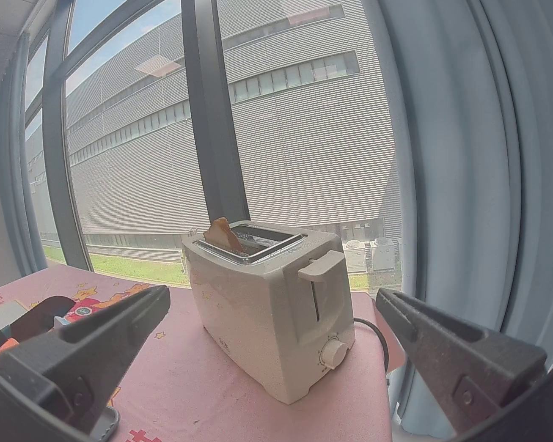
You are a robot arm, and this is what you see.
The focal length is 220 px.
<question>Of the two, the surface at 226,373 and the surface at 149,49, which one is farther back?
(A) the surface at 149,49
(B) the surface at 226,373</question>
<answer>A</answer>
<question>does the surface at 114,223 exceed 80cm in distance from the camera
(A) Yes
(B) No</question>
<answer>A</answer>
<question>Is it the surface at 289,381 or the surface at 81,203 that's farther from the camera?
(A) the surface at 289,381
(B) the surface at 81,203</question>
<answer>B</answer>
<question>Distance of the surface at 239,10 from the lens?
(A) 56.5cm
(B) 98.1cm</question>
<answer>A</answer>
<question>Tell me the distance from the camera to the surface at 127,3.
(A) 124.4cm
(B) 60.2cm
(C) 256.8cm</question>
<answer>B</answer>
